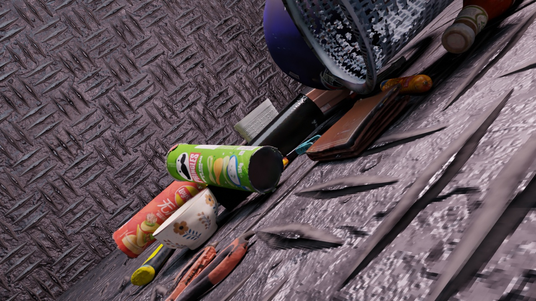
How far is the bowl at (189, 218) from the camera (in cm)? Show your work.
Edge pixels: (163, 244), (215, 197)
Actual span across the line of sight ≈ 11.2 cm
Span in the image = √((215 − 163)² + (244 − 197)²) = 70 px
Focal length ≈ 380 px
Depth = focal length × actual span / span in the image = 380 × 11.2 / 70 = 60.8 cm
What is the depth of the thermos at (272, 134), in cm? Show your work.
Edge pixels: (315, 103), (217, 201)
Actual span across the line of sight ≈ 25.6 cm
Span in the image = √((315 − 217)² + (201 − 103)²) = 139 px
Depth = focal length × actual span / span in the image = 380 × 25.6 / 139 = 70.0 cm
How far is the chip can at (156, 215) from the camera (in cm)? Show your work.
Edge pixels: (120, 249), (195, 182)
Actual span across the line of sight ≈ 20.1 cm
Span in the image = √((195 − 120)² + (249 − 182)²) = 101 px
Depth = focal length × actual span / span in the image = 380 × 20.1 / 101 = 75.6 cm
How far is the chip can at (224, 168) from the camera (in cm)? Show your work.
Edge pixels: (165, 167), (283, 170)
Actual span across the line of sight ≈ 19.2 cm
Span in the image = √((283 − 165)² + (170 − 167)²) = 118 px
Depth = focal length × actual span / span in the image = 380 × 19.2 / 118 = 61.8 cm
